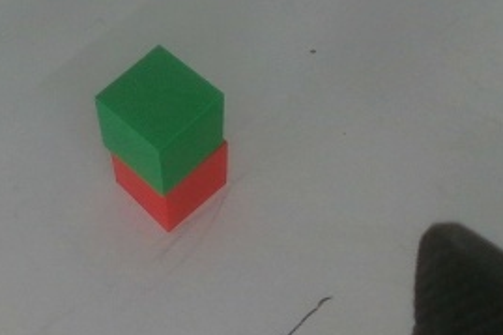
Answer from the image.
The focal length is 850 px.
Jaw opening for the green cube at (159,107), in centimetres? 6.7 cm
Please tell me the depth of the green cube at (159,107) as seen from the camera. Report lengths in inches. 17.8 in
